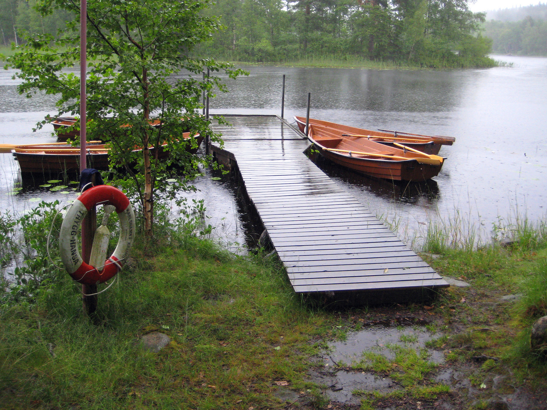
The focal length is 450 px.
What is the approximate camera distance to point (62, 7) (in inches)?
159

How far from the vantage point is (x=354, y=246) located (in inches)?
192

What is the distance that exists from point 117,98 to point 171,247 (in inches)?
67.0

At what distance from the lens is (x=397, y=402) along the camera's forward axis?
278cm

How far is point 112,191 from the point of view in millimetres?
3325

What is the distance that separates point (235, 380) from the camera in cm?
295

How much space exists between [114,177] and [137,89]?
0.99m

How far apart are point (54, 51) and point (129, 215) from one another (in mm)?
1756

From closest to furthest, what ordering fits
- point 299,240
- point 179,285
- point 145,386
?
point 145,386 < point 179,285 < point 299,240

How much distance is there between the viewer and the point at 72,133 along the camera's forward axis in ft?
38.8

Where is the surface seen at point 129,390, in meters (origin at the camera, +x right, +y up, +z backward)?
(-0.88, -1.13, -2.78)

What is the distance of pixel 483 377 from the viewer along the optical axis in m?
2.96

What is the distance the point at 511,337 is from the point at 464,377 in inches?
22.9

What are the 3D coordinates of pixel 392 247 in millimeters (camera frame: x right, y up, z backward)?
(1284, -459, -4878)

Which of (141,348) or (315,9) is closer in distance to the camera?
(141,348)

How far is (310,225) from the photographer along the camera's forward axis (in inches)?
219

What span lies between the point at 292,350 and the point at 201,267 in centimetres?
160

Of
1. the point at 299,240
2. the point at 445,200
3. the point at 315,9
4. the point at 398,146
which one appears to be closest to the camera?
the point at 299,240

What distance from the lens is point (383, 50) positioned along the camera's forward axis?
48588 millimetres

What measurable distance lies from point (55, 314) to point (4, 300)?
62 centimetres

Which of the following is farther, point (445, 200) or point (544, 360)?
point (445, 200)

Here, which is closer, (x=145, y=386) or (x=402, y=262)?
(x=145, y=386)

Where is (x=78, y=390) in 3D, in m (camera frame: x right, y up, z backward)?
(-1.14, -1.09, -2.65)
